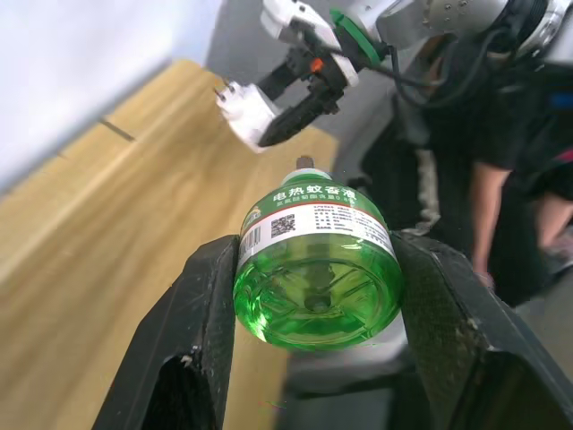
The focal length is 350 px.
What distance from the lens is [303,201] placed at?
0.290 ft

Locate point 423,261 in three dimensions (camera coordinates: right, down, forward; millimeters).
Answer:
(30, 10, 78)

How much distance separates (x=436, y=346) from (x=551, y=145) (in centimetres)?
91.9

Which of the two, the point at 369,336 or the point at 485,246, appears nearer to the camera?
the point at 369,336

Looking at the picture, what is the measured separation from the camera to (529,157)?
2.689ft

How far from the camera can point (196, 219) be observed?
37.7 centimetres

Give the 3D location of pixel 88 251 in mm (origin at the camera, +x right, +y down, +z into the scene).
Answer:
(-173, 32, 304)

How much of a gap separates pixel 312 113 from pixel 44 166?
10.42 inches

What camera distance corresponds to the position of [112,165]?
0.375m

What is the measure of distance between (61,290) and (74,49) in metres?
0.223

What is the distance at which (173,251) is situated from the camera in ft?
1.116

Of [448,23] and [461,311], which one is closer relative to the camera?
[461,311]

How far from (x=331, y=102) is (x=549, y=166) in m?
0.784

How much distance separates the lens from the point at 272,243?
0.082 meters

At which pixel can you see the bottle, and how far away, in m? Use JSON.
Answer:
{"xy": [313, 259], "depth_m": 0.078}

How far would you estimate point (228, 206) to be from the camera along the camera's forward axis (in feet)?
1.335

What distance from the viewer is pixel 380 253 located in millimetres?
80

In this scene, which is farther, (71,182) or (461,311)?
(71,182)
